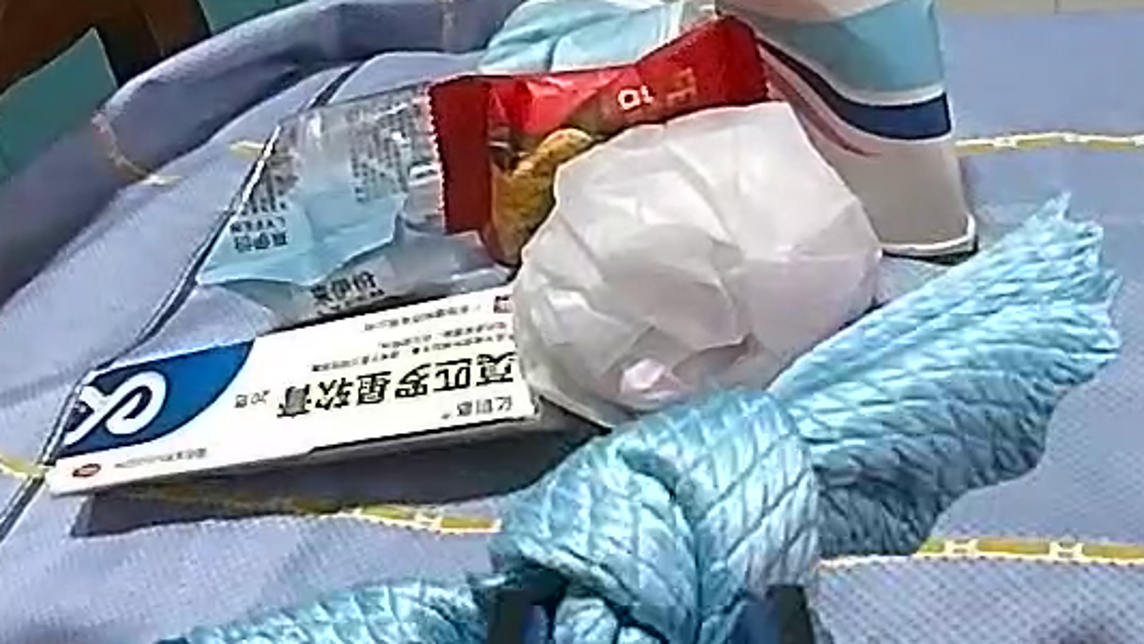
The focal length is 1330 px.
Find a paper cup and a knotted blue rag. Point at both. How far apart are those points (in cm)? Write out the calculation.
Paper cup: pixel (851, 65), depth ≈ 30.9 cm
Knotted blue rag: pixel (677, 535), depth ≈ 13.6 cm
Gap in the image plane ≈ 9.1 cm
Depth gap = 30.9 − 13.6 = 17.3 cm
Total distance = √(gap in the image plane² + depth gap²) = √(9.1² + 17.3²) = 19.5 cm
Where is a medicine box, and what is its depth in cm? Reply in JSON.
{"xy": [310, 396], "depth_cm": 30.6}
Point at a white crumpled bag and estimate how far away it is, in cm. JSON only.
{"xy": [698, 280], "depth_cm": 26.5}
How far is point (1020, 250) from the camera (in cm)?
17.4
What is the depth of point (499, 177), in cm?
31.7
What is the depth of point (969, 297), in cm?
16.8
